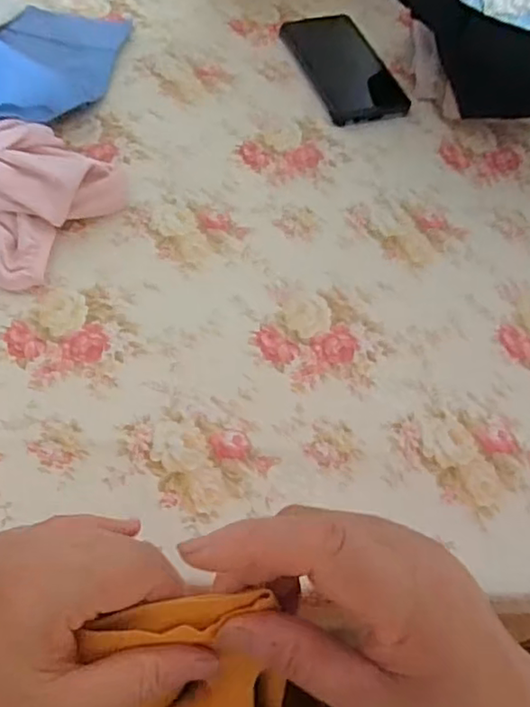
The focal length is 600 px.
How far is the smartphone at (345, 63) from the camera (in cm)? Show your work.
Opposite edges: (281, 25), (407, 112)
Real size across the view ~ 15.4 cm
Size in the image = sqrt((407 - 281)**2 + (112 - 25)**2) = 153 px
Distance from the camera = focal length * real size / size in the image = 600 * 15.4 / 153 = 60.4 cm
